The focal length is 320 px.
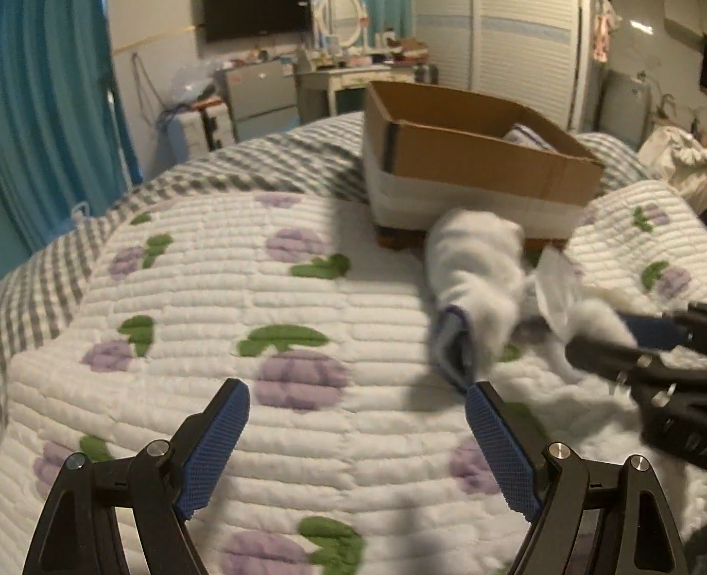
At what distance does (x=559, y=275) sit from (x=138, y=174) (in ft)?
6.689

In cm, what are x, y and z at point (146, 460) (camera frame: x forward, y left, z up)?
(6.1, 5.5, -4.5)

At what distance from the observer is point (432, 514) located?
0.117m

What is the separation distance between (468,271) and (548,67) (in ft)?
7.393

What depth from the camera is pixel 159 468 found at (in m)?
0.060

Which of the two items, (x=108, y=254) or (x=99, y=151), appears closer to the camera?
(x=108, y=254)

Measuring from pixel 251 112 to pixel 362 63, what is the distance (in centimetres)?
86.6

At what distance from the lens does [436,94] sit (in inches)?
12.80

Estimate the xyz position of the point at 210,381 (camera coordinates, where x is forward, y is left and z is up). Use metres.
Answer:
(0.161, 0.081, -0.052)

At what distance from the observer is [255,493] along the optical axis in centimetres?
12.2

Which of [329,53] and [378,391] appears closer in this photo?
[378,391]

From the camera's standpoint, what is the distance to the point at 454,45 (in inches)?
73.19

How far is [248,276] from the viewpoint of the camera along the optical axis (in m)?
0.222

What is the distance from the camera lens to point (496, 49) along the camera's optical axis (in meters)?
1.627

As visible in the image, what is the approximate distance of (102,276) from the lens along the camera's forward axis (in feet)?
0.738

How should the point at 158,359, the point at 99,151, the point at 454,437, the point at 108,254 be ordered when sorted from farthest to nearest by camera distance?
the point at 99,151 > the point at 108,254 > the point at 158,359 > the point at 454,437

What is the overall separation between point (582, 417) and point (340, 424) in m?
0.150

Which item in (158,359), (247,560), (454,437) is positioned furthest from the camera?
(158,359)

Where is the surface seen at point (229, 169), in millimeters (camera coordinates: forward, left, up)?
(353, 152, 146)

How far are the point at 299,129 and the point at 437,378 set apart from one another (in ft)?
1.633

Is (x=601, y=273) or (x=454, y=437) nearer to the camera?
(x=454, y=437)

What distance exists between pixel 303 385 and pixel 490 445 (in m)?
0.106

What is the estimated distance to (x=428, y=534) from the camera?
11.0 centimetres
